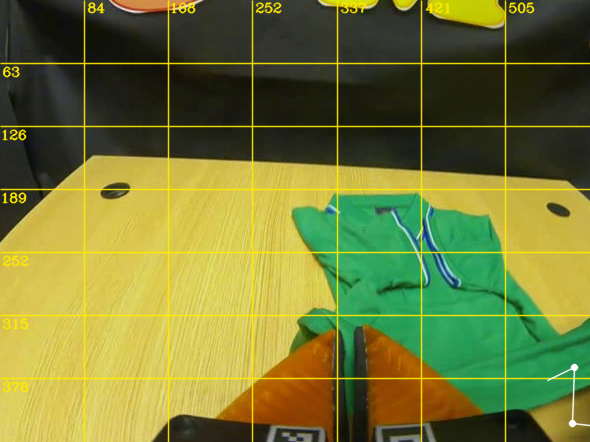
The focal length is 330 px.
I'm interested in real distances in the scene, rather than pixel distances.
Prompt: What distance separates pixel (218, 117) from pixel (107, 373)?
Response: 0.523 m

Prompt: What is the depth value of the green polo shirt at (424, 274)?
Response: 0.347 m

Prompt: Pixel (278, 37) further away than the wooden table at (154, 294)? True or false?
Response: true

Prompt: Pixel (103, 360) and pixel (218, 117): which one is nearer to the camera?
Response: pixel (103, 360)

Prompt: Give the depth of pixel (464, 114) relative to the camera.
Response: 0.530 m

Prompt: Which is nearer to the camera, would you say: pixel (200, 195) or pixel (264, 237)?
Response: pixel (264, 237)

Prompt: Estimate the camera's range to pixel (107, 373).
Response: 0.249 m

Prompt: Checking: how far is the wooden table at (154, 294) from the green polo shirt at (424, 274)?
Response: 0.319 m

